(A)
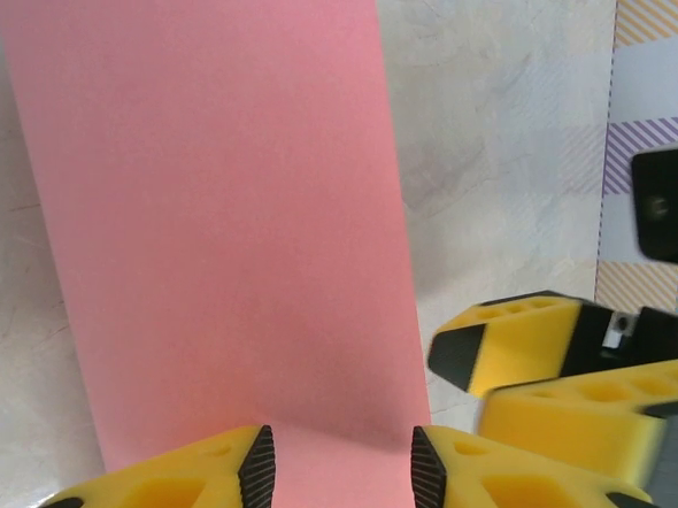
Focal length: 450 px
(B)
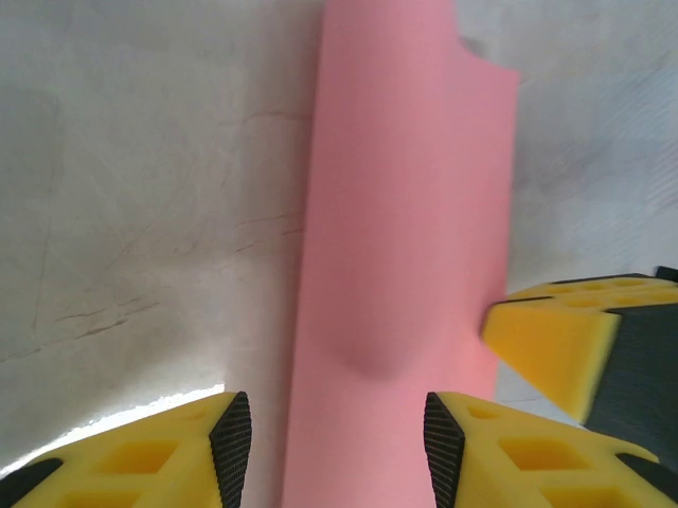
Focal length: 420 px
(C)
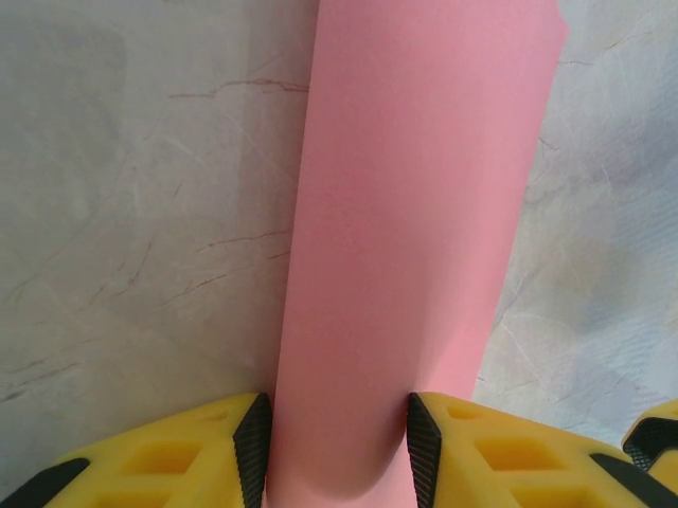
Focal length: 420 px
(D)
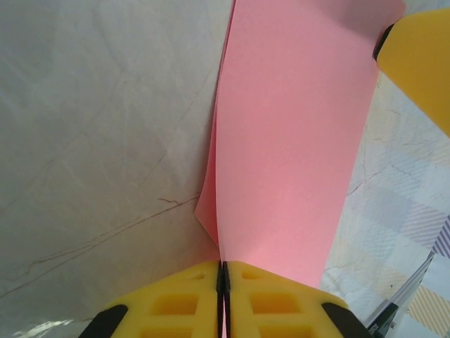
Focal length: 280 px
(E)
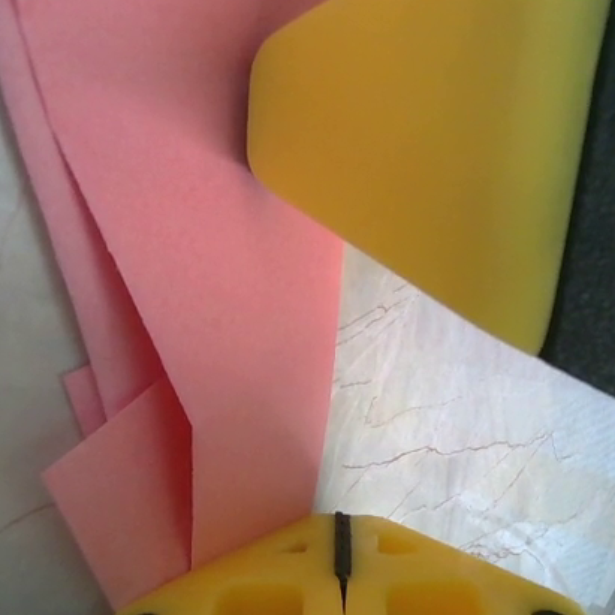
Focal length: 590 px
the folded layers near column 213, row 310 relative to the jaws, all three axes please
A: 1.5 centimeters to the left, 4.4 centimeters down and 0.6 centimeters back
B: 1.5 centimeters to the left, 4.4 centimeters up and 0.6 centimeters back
B
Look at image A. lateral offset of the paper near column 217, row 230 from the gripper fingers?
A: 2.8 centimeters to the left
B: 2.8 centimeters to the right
A
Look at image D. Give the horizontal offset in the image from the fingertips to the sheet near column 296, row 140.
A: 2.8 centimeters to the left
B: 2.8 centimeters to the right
B
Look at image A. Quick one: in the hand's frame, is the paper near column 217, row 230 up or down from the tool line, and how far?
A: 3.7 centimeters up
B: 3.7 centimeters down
A
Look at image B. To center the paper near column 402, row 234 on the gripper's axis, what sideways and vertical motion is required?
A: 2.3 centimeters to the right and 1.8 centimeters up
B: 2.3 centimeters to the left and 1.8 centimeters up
A
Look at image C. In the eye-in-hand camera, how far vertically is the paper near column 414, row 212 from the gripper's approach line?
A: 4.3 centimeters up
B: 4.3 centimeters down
A
